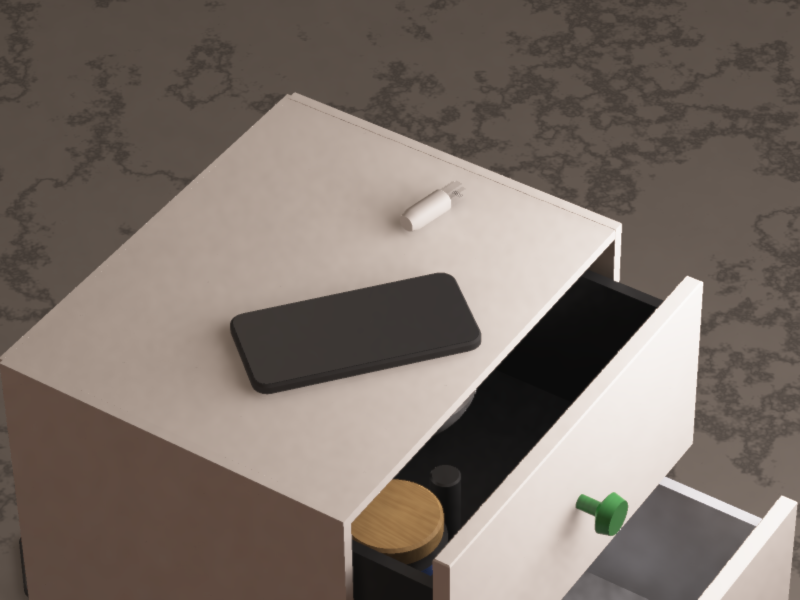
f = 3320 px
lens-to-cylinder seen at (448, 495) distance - 2.11 meters
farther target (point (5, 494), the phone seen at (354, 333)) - Point (5, 494)
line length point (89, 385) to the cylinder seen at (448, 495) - 0.25 meters
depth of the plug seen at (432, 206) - 2.13 meters
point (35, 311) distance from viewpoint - 3.02 meters
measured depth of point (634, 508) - 2.15 meters
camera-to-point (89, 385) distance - 2.03 meters
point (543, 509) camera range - 2.01 meters
